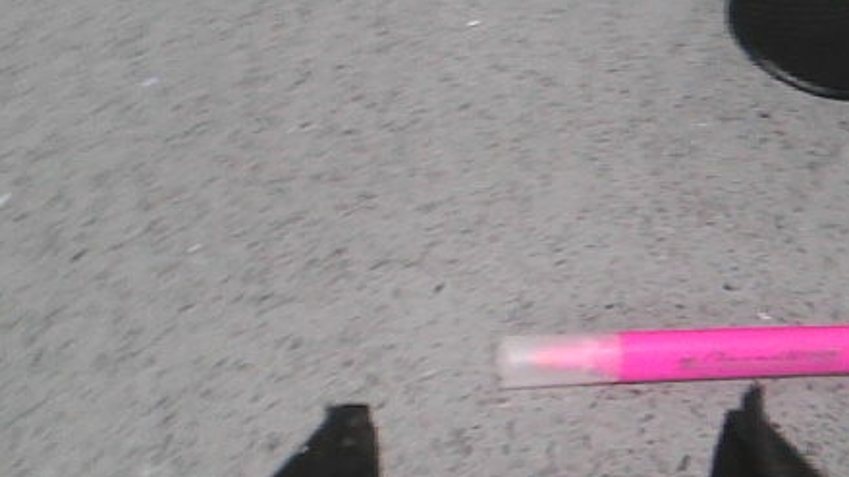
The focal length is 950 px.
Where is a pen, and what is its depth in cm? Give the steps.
Position in the image: (768, 348)
Endpoints: (696, 330), (698, 380)
Size in pixels = √((698 − 696)² + (380 − 330)²) = 50 px
Real size ≈ 1.5 cm
Distance from the camera = focal length × real size / size in pixels = 950 × 1.5 / 50 = 28.5 cm
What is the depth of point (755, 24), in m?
0.412
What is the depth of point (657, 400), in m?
0.289
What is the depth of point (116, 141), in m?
0.300
